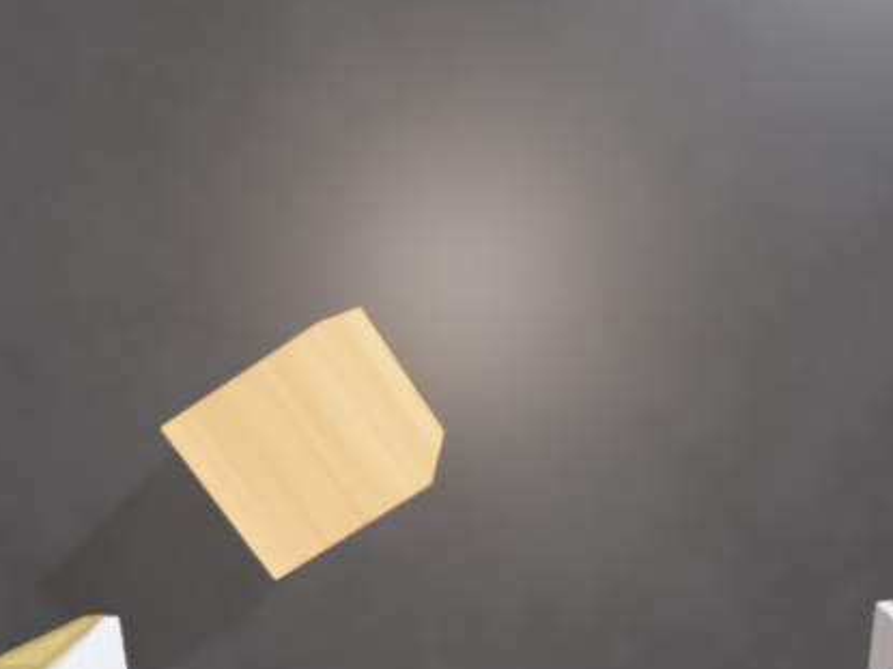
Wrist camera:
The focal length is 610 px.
1. How far am I from the cube at 310,442, measured at the fingertips? Round it.
Close to 5 centimeters.
2. If I'm the end effector, what's the offset to the spot at 261,500 from my fingertips? Round it.
Roughly 4 centimeters to the left, 1 centimeter up and 3 centimeters forward.
3. What tool-frame translation puts the tip on the spot at 556,29? Round it.
Travel 1 centimeter to the right, 10 centimeters up and 7 centimeters forward.
